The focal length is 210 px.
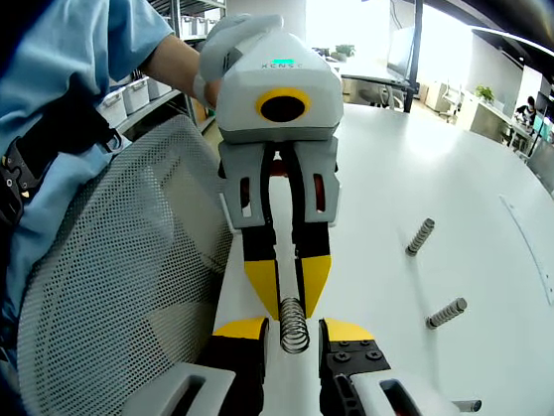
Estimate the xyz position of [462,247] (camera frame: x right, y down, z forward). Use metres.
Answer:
(0.271, 0.054, 0.217)

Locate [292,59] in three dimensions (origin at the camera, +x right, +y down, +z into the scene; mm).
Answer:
(6, -69, 80)

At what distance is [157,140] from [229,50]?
17.3cm

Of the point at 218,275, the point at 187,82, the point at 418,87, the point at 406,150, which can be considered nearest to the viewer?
the point at 187,82

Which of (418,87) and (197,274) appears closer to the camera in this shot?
(197,274)

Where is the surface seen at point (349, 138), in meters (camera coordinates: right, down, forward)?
(0.163, -0.159, 0.440)

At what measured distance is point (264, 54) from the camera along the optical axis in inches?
3.20

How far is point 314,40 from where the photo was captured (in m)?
3.308

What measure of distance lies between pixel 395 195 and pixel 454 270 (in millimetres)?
153

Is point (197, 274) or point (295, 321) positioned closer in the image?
point (295, 321)

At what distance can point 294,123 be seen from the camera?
0.113 metres

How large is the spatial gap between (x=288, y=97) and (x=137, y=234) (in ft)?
0.674

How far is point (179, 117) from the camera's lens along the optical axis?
23.6 cm

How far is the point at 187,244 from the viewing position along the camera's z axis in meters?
0.249

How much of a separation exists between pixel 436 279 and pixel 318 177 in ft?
0.670

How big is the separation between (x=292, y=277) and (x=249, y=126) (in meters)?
0.163

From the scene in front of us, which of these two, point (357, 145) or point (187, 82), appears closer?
point (187, 82)

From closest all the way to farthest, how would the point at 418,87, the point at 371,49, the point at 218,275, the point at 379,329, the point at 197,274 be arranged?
the point at 379,329, the point at 197,274, the point at 218,275, the point at 418,87, the point at 371,49

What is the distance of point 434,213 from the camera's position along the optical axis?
0.268 meters

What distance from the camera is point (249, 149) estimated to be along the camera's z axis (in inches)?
5.59

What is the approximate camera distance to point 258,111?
0.100 m

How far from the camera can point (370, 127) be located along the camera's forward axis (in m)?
0.491

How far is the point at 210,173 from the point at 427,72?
4.947m
